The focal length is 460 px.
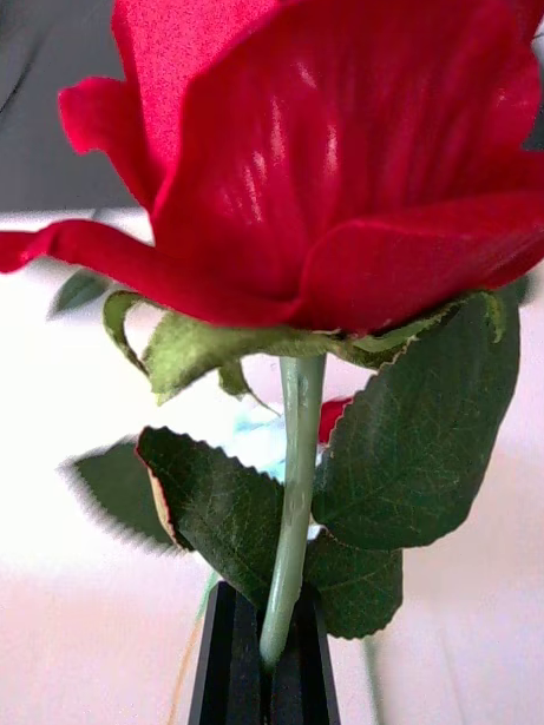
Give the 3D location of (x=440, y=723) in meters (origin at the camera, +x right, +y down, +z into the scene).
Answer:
(0.136, 0.292, 0.369)

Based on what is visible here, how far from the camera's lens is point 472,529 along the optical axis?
0.422 meters

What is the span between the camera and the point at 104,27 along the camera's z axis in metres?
1.454

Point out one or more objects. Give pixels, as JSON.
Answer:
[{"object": "red flower", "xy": [329, 175]}]

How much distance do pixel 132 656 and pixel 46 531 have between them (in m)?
0.114

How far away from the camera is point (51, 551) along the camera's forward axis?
351 mm

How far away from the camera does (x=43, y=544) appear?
35.1 cm

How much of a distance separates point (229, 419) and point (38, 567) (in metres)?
0.186

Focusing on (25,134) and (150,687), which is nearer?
(150,687)

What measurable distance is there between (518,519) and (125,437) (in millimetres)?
369

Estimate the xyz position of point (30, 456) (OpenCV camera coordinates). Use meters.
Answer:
(-0.194, 0.076, 0.368)

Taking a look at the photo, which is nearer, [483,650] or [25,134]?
[483,650]

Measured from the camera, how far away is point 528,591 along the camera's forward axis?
1.363 ft

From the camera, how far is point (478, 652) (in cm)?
39.1

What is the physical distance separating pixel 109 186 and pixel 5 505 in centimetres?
113.4

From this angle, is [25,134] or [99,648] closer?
[99,648]

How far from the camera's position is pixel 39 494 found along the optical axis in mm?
361

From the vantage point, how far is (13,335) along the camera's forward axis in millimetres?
394
